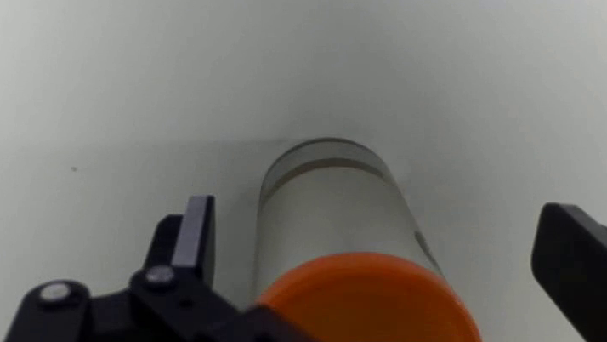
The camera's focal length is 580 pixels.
Measured from the camera, the farther of the point at column 82, row 320 and the point at column 405, row 166 is the point at column 405, row 166.
The distance between the lens and the point at column 175, row 21 is 10.9 inches.
From the viewpoint of this photo, the point at column 67, row 319 is 4.0 inches away.
Comparing the point at column 553, row 335 and the point at column 359, row 196, the more distant object is the point at column 553, row 335.
